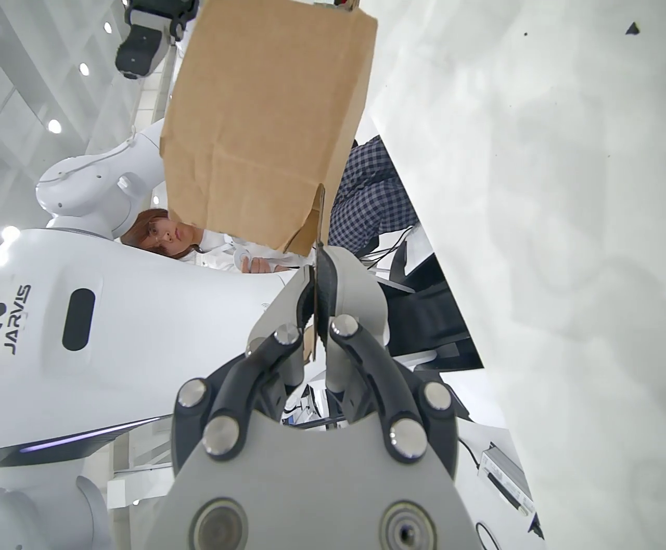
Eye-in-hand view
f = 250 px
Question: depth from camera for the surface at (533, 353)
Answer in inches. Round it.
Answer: Roughly 9 inches.

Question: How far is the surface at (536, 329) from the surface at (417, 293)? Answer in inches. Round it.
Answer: Roughly 22 inches.

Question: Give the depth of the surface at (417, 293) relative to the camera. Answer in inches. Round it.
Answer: Roughly 30 inches.

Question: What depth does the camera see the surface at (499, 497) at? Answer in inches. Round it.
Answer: Roughly 36 inches.

